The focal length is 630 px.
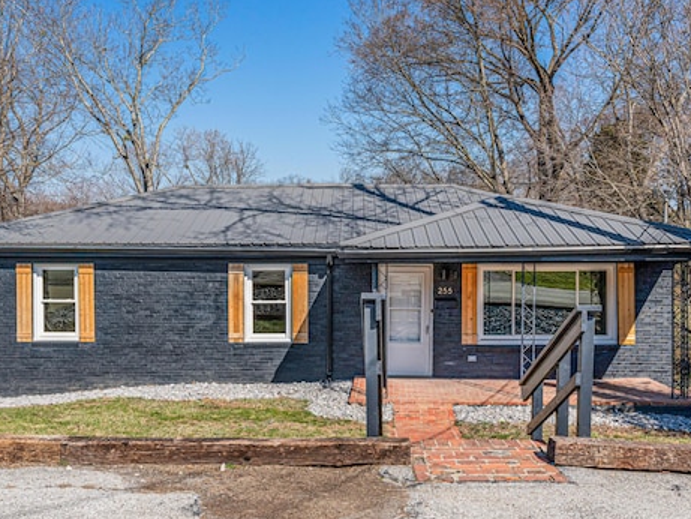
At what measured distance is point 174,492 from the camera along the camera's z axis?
4.51 metres

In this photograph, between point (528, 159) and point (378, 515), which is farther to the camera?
point (528, 159)

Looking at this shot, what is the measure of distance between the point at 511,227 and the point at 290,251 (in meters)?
3.89

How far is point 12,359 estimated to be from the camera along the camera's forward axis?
1120 cm

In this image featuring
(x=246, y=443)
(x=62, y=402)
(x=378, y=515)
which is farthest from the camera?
(x=62, y=402)

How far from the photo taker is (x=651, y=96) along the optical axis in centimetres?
1184

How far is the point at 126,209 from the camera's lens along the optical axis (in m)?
13.1

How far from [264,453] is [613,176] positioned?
13.6 metres

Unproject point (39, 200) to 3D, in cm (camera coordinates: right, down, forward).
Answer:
(-1170, -226, 2341)

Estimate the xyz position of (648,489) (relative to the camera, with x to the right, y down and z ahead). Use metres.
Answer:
(2.23, 1.70, 4.71)

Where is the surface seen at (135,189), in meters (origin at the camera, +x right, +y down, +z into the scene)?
(-9.44, -3.13, 27.72)

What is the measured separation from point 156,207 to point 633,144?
37.3 feet

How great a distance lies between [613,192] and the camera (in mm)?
14690

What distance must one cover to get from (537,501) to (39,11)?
23330 mm

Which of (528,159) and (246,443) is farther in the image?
(528,159)

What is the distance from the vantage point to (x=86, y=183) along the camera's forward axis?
81.3 ft

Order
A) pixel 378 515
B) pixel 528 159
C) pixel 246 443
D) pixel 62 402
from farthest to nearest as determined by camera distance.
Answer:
pixel 528 159, pixel 62 402, pixel 246 443, pixel 378 515

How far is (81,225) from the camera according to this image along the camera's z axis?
469 inches

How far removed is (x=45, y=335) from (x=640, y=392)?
10289 millimetres

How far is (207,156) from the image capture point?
4117cm

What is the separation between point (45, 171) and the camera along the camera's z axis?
21.6 m

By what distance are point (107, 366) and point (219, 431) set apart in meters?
4.56

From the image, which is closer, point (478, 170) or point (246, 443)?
point (246, 443)
